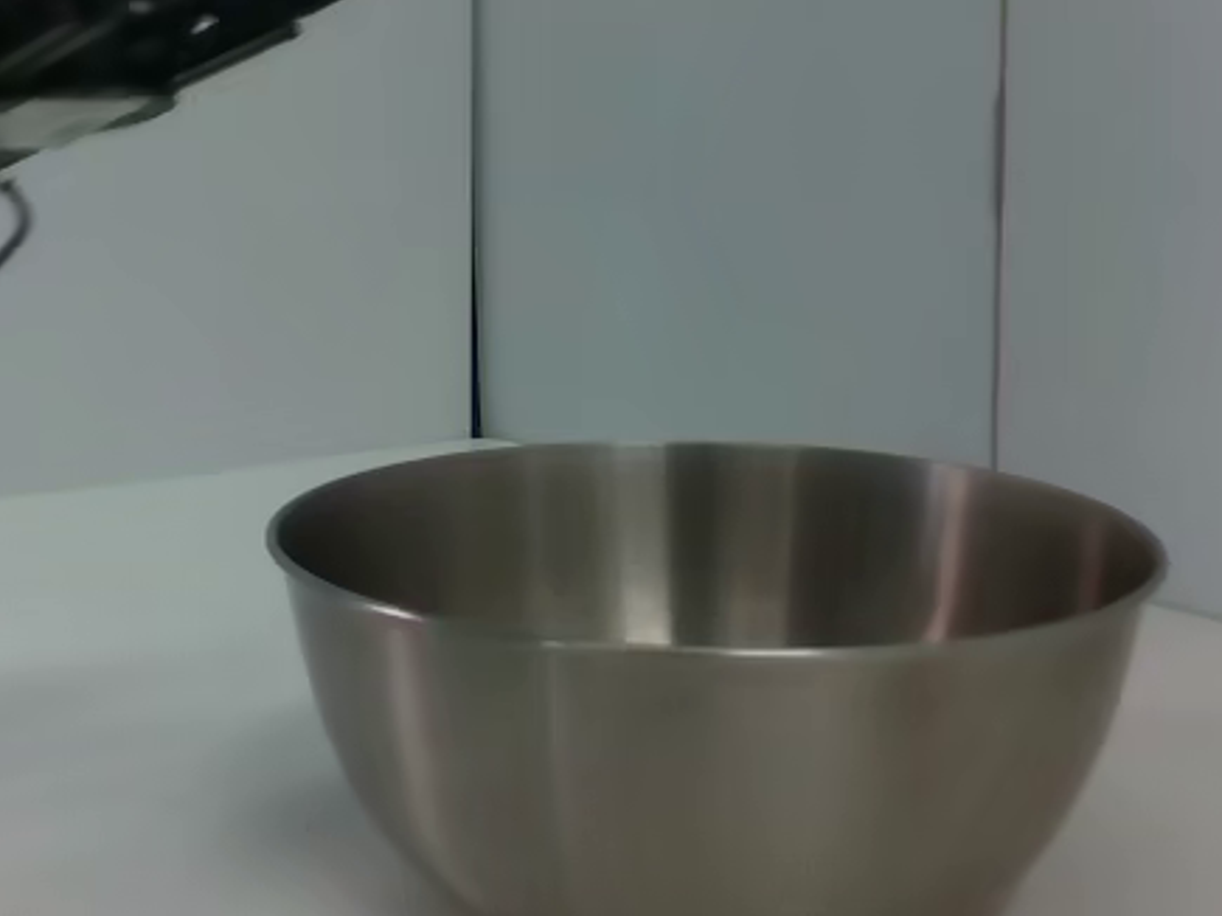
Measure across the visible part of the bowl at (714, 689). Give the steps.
Actual span ≈ 18.3 cm
Edges: (318, 708), (1116, 708)
Span in pixels = 1116 - 318 = 798 px
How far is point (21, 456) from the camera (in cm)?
94.6
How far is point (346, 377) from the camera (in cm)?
105.8
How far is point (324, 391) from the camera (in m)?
1.051
